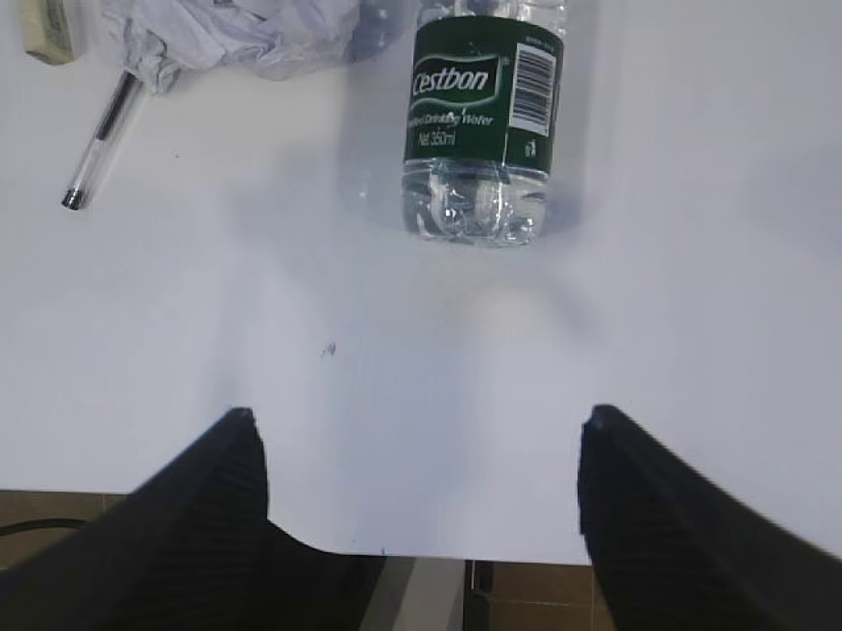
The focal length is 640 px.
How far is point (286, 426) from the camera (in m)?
0.316
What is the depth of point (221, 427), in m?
0.107
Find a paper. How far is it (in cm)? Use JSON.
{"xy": [237, 33], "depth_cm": 27.0}
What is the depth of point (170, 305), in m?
0.323
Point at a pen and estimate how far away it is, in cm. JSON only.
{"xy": [103, 146], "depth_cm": 32.5}
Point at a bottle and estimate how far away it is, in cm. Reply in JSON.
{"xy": [480, 118], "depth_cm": 24.5}
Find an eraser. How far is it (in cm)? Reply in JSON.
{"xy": [46, 28], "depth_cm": 30.9}
